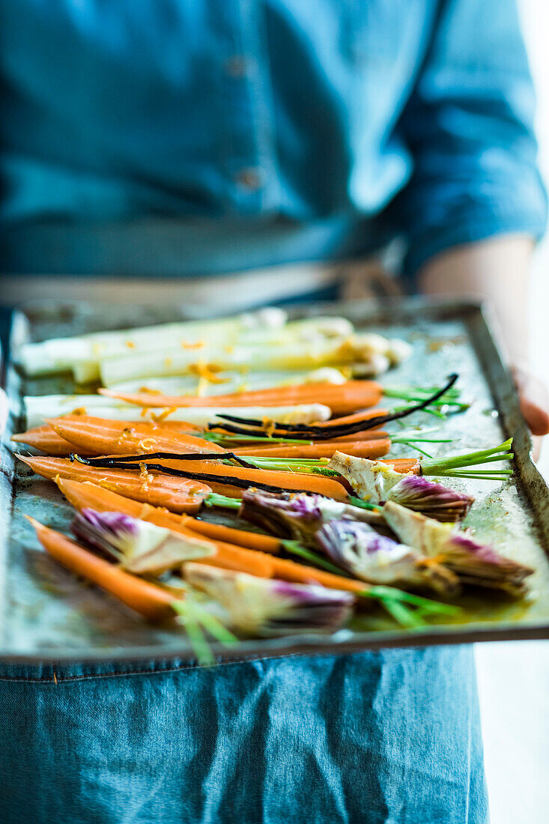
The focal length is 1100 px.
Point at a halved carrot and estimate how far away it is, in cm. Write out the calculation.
Position in the image: (223, 553)
Edge pixels: (58, 482), (362, 591)
Size in pixels = sqrt((362 - 58)^2 + (591 - 482)^2) = 323 px
Real size ≈ 17.0 cm
Distance = focal length * real size / size in pixels = 1100 * 17.0 / 323 = 57.9 cm
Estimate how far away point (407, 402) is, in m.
0.76
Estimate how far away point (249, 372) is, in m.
0.82
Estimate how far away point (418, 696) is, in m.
0.67
